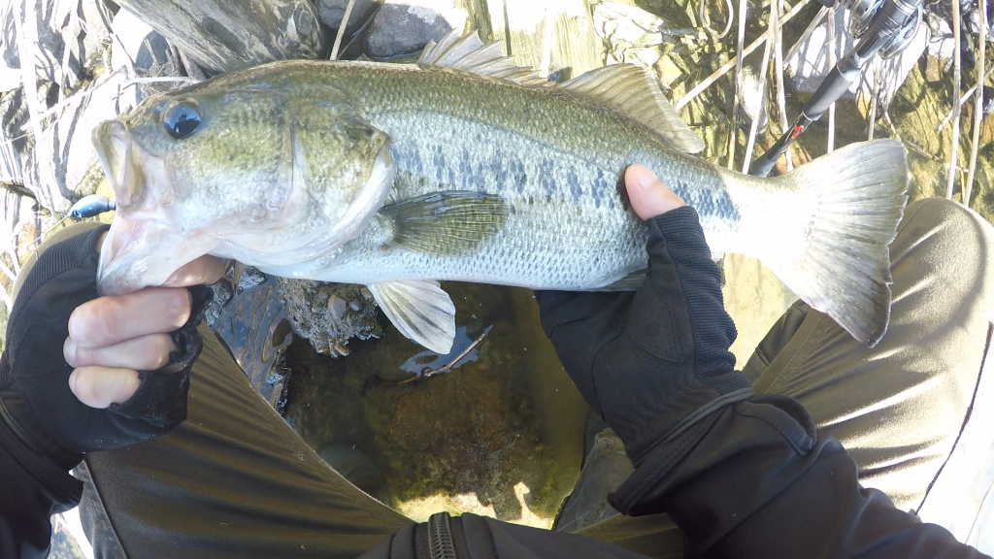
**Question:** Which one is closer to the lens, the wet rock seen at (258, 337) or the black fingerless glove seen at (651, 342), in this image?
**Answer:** The black fingerless glove.

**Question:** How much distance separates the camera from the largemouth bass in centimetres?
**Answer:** Approximately 29.7 centimetres.

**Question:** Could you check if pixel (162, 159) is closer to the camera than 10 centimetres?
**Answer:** Nope.

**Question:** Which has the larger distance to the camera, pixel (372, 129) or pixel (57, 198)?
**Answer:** Pixel (57, 198).

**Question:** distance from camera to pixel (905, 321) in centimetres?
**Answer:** Approximately 38.1 centimetres.

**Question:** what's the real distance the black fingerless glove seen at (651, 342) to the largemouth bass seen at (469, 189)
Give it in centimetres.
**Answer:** Approximately 12.5 centimetres.

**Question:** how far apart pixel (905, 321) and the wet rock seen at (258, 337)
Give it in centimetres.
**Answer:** Approximately 44.6 centimetres.

